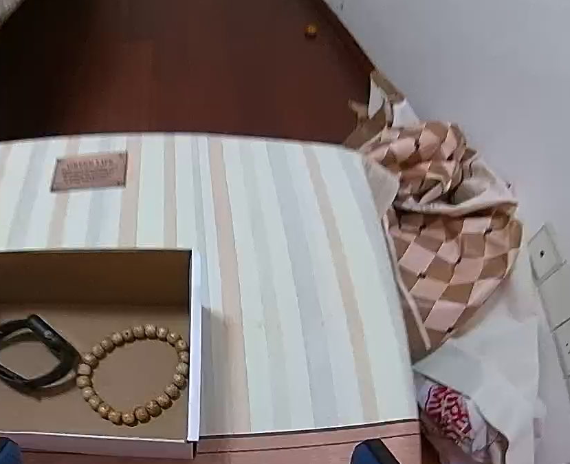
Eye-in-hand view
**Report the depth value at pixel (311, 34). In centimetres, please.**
161.4 centimetres

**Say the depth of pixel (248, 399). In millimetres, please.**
275 millimetres

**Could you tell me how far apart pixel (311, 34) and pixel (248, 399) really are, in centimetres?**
163.7 centimetres

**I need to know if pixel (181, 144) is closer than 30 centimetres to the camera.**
no

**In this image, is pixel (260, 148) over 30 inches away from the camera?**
no

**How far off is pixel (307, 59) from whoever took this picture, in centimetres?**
149.4 centimetres

